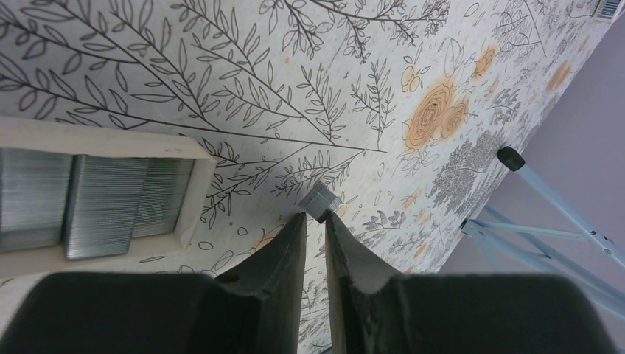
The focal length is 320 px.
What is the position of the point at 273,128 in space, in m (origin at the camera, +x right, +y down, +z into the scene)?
(-0.014, -0.018, 0.109)

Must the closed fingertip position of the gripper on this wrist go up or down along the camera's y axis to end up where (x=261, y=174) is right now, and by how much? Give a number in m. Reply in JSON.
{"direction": "up", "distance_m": 0.021}

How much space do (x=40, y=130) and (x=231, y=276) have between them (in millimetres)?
49

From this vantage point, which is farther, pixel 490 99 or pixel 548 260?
pixel 548 260

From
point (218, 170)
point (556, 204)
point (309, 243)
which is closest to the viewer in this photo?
point (218, 170)

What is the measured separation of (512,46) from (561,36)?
11.9 centimetres

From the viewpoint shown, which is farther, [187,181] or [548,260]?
[548,260]

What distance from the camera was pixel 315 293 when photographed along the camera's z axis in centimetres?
21.7

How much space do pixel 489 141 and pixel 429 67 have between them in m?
0.196

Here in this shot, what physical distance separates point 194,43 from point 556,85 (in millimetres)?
460

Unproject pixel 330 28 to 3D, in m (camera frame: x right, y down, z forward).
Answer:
(0.005, -0.049, 0.102)

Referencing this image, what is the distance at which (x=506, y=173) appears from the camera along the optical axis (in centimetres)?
48.4

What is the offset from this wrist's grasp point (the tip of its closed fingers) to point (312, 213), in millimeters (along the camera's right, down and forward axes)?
(0, -3, 1)

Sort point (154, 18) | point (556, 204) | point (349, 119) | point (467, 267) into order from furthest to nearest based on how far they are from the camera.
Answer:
point (467, 267)
point (556, 204)
point (349, 119)
point (154, 18)

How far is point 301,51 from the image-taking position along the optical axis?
99mm

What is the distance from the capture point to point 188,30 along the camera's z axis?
0.242 feet

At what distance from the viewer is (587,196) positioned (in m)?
0.479

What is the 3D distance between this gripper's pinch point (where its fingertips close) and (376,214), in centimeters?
7.8

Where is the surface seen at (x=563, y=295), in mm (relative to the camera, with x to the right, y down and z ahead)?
(25, 11, 32)

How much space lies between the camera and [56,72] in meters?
0.062

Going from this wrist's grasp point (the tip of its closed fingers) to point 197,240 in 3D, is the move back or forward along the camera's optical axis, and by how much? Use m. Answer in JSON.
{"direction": "back", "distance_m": 0.037}

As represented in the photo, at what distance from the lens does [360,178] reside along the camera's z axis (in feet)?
0.559

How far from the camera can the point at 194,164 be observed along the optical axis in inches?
3.31

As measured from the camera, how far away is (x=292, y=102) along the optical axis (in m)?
0.109

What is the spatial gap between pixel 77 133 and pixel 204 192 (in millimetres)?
31

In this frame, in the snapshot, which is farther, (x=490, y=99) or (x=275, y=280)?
(x=490, y=99)

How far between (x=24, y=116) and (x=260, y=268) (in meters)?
0.059
